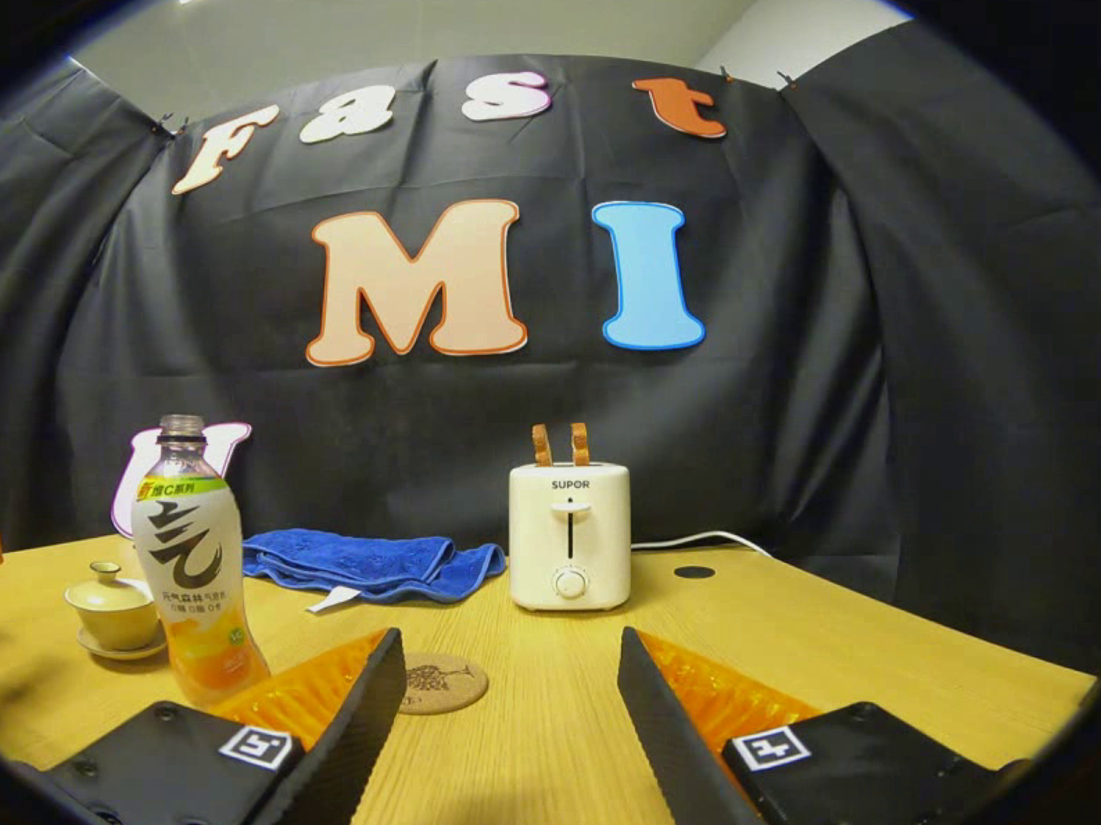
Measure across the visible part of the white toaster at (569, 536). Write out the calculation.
Real size: about 13.1 cm
Endpoints: (509, 536), (630, 536)
Size in pixels = 630 - 509 = 121 px
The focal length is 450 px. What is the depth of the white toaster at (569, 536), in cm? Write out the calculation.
Distance = focal length * real size / size in pixels = 450 * 13.1 / 121 = 48.7 cm
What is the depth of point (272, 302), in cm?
74.7
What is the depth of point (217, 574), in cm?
19.8
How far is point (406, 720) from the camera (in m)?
0.244
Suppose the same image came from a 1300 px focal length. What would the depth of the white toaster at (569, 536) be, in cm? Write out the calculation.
Distance = focal length * real size / size in pixels = 1300 * 13.1 / 121 = 140.7 cm
